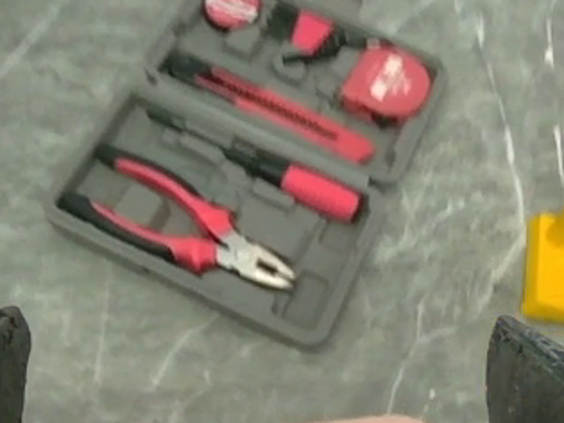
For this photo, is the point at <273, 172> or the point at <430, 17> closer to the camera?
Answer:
The point at <273, 172>.
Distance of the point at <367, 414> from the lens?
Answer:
48 cm.
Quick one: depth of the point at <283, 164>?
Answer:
53 cm.
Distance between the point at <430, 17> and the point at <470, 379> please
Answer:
30 cm.
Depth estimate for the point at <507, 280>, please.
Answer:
53 cm.
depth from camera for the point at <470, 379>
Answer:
50 cm.
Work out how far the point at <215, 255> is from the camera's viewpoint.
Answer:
49 cm.
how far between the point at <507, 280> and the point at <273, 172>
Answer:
18 cm.
